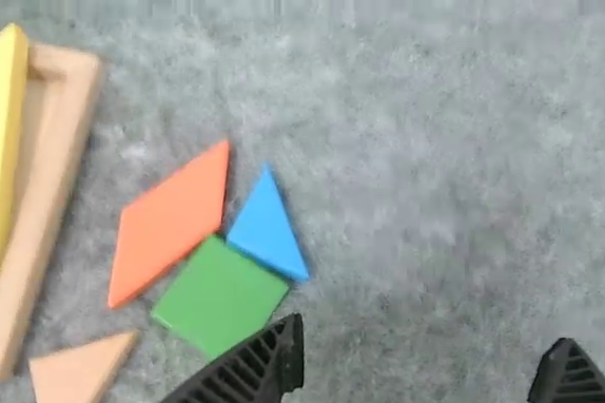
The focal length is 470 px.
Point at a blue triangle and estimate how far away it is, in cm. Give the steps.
Pixel: (265, 227)
Endpoints: (228, 242), (289, 221)
Size in pixels = √((289 - 228)² + (242 - 221)²) = 65 px
Real size ≈ 2.4 cm
Depth = focal length · real size / size in pixels = 470 · 2.4 / 65 = 17.4 cm
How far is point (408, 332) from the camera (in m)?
0.187
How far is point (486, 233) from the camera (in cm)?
20.1
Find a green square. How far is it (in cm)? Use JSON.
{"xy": [219, 294], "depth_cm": 17.2}
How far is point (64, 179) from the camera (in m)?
0.174
